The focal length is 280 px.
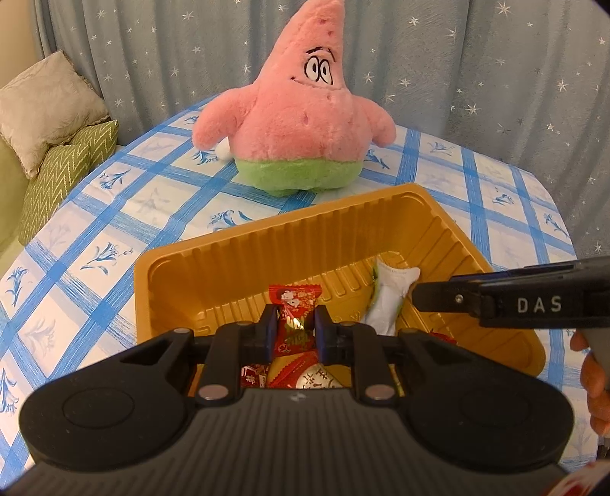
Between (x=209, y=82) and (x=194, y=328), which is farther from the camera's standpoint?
(x=209, y=82)

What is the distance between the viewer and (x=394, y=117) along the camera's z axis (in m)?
0.52

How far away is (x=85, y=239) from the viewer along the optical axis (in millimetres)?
299

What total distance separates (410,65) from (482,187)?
10.20 inches

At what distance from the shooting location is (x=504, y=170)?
443 mm

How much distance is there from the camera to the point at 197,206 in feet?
1.11

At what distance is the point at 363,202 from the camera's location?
0.25 metres

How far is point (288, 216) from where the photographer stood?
0.772 ft

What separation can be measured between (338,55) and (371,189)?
0.18m

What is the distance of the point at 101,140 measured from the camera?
0.72 metres

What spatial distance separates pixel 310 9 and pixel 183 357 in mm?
330

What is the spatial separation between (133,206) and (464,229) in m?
0.44

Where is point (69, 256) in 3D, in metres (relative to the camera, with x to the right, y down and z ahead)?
(-0.294, 0.019, 0.280)

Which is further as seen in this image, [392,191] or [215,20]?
[215,20]

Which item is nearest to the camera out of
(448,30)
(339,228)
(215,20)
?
(339,228)

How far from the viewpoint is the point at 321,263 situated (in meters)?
0.27

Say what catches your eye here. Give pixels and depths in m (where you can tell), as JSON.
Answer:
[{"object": "cushions", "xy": [57, 126]}, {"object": "plush", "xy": [301, 122], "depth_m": 0.261}, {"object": "red candy", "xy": [296, 319], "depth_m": 0.149}, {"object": "tray", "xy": [236, 263], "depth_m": 0.234}]

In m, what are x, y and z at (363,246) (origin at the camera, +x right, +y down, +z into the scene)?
(0.065, 0.005, 0.276)
